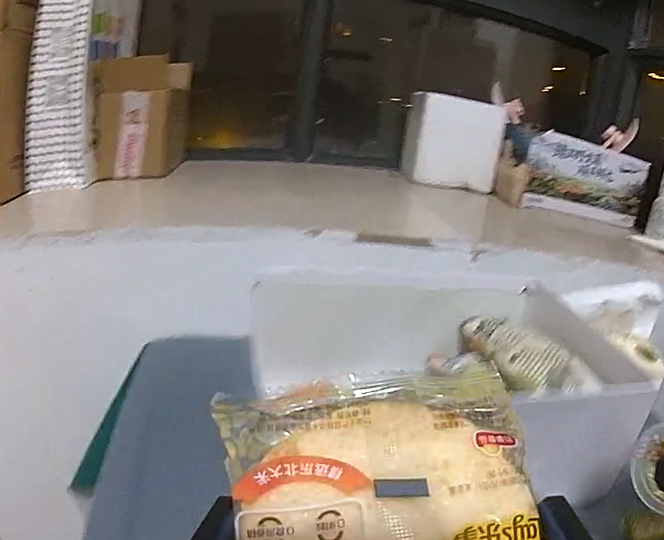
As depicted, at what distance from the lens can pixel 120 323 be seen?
0.515m

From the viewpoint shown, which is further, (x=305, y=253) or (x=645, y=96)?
(x=645, y=96)

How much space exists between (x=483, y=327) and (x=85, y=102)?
26.66 inches

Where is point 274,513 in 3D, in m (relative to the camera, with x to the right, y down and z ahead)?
(-0.014, 0.052, 0.095)

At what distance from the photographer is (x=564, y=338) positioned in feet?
1.330

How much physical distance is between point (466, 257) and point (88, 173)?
1.975 ft

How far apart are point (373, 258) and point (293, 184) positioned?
28.9 centimetres

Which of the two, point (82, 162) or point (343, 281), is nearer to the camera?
point (343, 281)

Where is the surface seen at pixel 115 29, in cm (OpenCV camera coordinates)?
(-41.0, -47.0, 75.6)

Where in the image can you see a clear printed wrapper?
(387, 523)

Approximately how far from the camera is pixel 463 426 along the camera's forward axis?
0.114m

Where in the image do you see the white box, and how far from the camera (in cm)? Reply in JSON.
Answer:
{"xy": [588, 428], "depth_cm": 27.6}

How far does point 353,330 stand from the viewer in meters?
0.446

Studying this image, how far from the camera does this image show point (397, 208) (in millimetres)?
663

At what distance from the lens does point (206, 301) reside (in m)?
0.522

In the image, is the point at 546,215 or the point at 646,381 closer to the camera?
the point at 646,381

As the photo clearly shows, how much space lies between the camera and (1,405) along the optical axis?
1.726ft

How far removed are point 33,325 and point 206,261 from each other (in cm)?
23.7

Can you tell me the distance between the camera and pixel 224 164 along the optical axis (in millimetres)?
914
